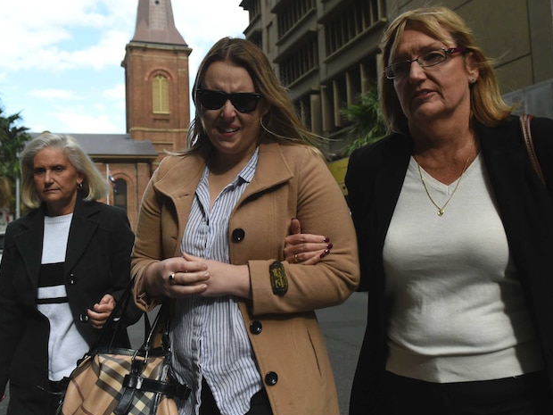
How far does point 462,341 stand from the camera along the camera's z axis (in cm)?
171

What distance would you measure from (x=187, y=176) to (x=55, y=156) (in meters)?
1.22

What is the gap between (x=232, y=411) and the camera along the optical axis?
167 cm

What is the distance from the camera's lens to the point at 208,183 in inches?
78.5

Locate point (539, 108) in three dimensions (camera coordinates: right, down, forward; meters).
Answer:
(5.89, -2.22, 13.28)

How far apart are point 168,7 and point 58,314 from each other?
68214 mm

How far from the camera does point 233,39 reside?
191 cm

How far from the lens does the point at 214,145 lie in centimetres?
203

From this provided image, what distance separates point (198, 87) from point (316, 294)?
0.80 m

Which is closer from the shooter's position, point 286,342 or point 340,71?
point 286,342

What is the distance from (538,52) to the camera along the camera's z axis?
1515cm

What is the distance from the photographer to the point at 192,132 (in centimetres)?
223

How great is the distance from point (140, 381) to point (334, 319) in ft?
27.8

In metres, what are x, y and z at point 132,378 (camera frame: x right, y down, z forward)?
(-0.44, 0.52, 1.73)

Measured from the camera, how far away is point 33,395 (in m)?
2.60

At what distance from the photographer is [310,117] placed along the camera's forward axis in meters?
31.6

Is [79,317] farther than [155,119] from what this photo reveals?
No

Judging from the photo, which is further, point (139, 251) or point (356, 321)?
point (356, 321)

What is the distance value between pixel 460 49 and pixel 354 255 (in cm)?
73

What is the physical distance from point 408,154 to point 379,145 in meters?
0.13

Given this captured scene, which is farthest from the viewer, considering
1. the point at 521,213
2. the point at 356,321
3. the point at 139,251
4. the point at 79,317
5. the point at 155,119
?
the point at 155,119

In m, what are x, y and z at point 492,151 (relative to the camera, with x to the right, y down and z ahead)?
(0.64, -0.17, 1.76)

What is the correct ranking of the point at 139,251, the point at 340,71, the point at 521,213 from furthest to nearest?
the point at 340,71, the point at 139,251, the point at 521,213
